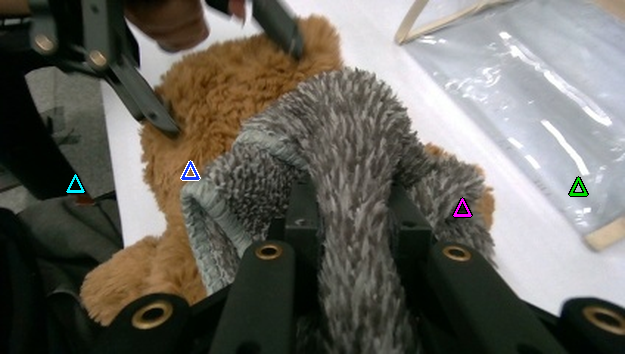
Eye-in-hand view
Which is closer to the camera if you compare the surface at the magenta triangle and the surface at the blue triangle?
surface at the magenta triangle
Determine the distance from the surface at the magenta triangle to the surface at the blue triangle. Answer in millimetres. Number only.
126
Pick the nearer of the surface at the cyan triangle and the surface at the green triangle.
surface at the green triangle
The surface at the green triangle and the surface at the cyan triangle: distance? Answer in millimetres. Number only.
611
